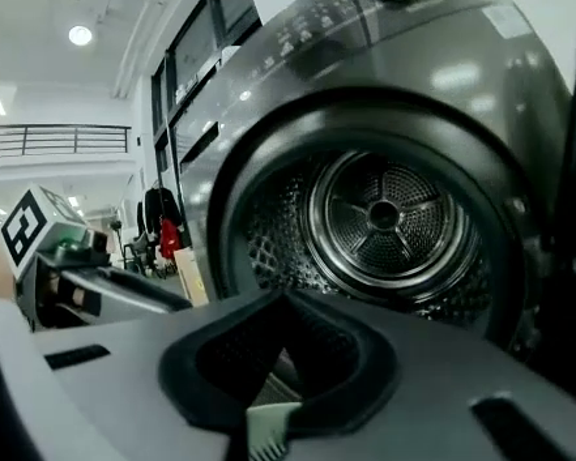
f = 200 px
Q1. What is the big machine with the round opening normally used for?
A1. Doing laundry

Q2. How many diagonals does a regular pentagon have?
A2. A regular pentagon has five diagonals.

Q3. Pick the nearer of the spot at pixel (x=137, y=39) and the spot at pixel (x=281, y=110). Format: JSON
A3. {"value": "spot at pixel (x=281, y=110)"}

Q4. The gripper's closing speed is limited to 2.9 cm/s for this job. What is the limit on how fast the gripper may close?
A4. The gripper's closing speed is limited to 2.9 cm/s.

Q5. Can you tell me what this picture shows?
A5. A close, wide-angle view looks into the open metal drum of a front-loading laundry machine, with a bright room, a railing and some hanging clothes off to the left.

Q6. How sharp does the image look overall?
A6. It looks rather soft, with some blur and wide-angle distortion.

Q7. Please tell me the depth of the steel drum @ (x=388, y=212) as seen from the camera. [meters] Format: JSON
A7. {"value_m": 0.60}

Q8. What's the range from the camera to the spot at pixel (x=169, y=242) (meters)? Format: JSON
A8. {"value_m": 2.73}

